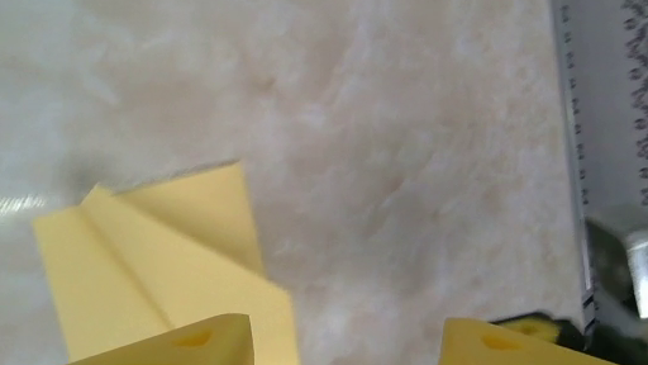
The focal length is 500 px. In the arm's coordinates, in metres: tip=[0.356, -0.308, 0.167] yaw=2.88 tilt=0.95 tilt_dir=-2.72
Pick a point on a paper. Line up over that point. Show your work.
Paper: at (144, 261)
Going straight down, the gripper lands at: (70, 264)
Error right in the picture ≈ 0.030 m
Error up in the picture ≈ -0.001 m
Picture right, in the arm's axes = (cos(yaw), sin(yaw)) = (cos(2.88), sin(2.88)) = (-0.966, 0.259)
Picture up, in the arm's axes = (-sin(yaw), cos(yaw)) = (-0.259, -0.966)
Move = error right × picture right + error up × picture up = 0.030 × (-0.966, 0.259) + (-0.001) × (-0.259, -0.966) = (-0.029, 0.009) m
Target = tip + move = (0.356, -0.308) + (-0.029, 0.009) = (0.327, -0.299) m
Distance to move = √((-0.029)² + 0.009²) = 0.030 m
Lined up before the move (within 0.02 m)? 0.030 ≥ 0.02, so no
